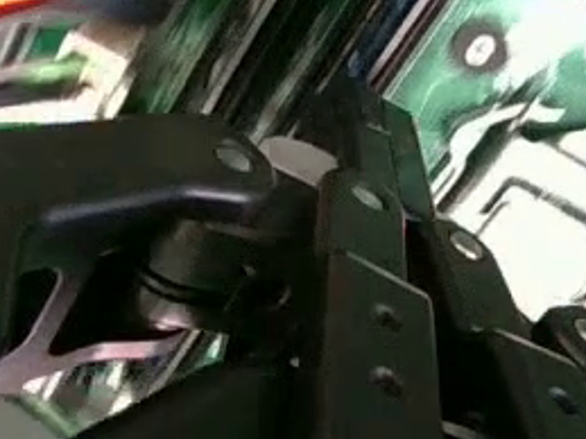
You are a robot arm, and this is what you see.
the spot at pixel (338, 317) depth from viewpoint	3.6 in.
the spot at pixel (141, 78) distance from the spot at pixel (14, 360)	3.8 in.
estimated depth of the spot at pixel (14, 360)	3.9 in.
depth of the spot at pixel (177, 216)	4.4 in.
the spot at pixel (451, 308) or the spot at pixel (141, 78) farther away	The spot at pixel (141, 78).
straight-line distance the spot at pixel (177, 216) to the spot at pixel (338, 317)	1.1 in.
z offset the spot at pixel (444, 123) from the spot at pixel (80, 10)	2.1 in.
